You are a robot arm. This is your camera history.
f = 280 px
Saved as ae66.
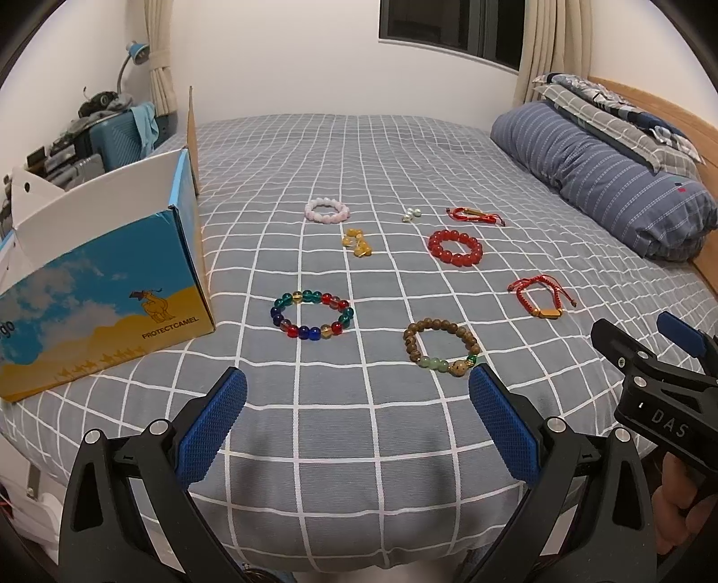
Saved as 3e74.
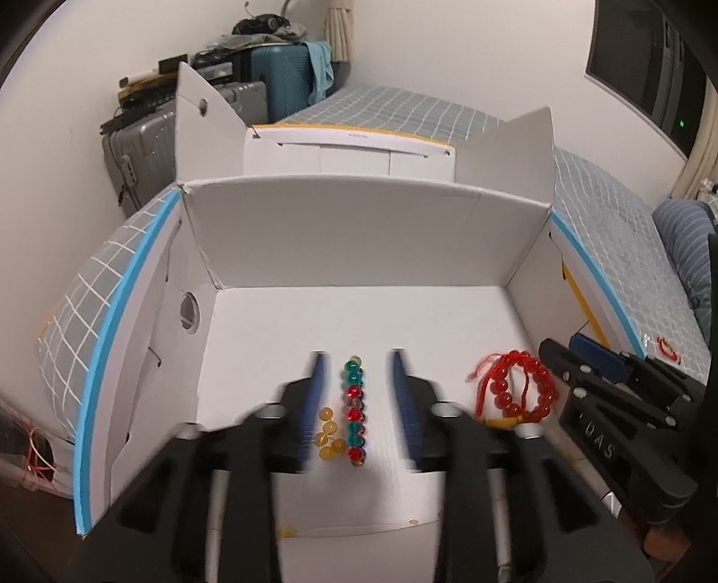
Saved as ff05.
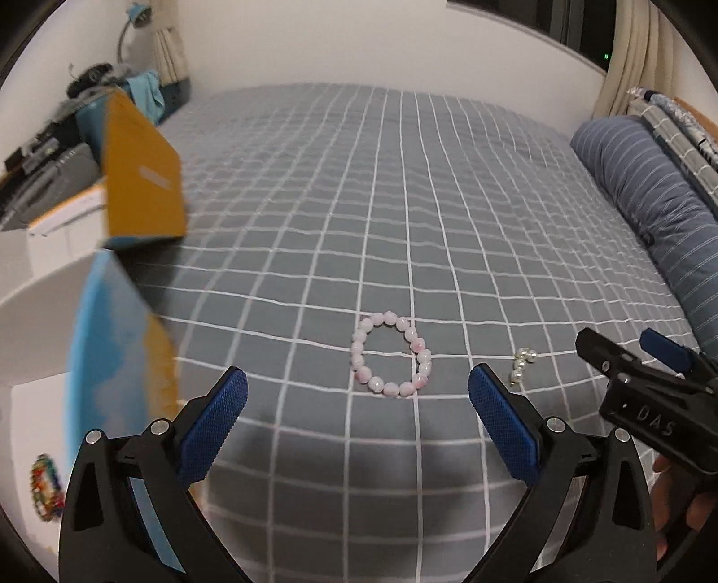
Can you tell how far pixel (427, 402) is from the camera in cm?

19.0

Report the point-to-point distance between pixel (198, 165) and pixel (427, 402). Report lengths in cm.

58.7

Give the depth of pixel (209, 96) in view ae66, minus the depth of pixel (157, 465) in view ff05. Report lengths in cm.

85.4

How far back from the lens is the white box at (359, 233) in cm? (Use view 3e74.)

22.3

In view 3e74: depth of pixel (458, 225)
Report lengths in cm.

22.5

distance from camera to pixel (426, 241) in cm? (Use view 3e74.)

23.7

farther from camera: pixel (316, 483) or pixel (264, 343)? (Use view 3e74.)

pixel (264, 343)

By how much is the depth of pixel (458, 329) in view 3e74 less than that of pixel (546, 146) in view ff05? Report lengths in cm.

37.5

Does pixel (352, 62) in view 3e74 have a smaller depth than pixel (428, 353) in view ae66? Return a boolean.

False

